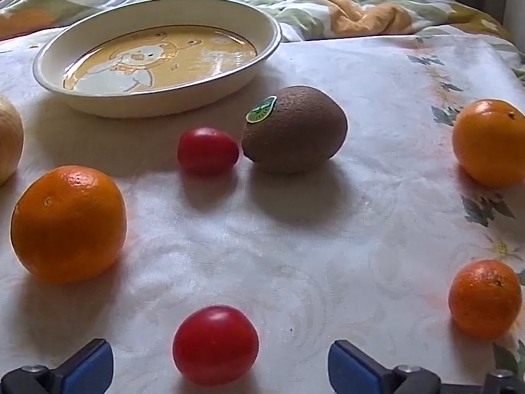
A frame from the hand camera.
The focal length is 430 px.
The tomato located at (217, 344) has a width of 0.032 m.
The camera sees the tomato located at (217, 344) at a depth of 0.151 m.
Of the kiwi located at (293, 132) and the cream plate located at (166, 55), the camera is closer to the kiwi.
